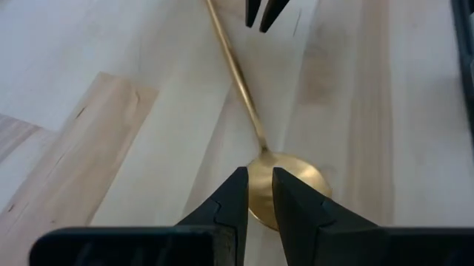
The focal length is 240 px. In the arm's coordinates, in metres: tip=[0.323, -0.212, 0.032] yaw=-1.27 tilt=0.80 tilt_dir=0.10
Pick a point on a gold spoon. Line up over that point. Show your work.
Gold spoon: at (270, 159)
Going straight down, the gripper lands at: (243, 193)
Gap right in the image: about 0.018 m
Gap up in the image: about 0.021 m
Image right, in the arm's axes = (cos(yaw), sin(yaw)) = (cos(-1.27), sin(-1.27)) = (0.296, -0.955)
Image up, in the arm's axes = (-sin(yaw), cos(yaw)) = (0.955, 0.296)
Move = gap right * image right + gap up * image up = 0.018 * (0.296, -0.955) + 0.021 * (0.955, 0.296) = (0.025, -0.011) m
New position = tip + move = (0.323, -0.212) + (0.025, -0.011) = (0.348, -0.223) m
Distance to move = sqrt(0.025^2 + (-0.011)^2) = 0.027 m
Already lined up (within 0.02 m)? 0.027 >= 0.02, so no
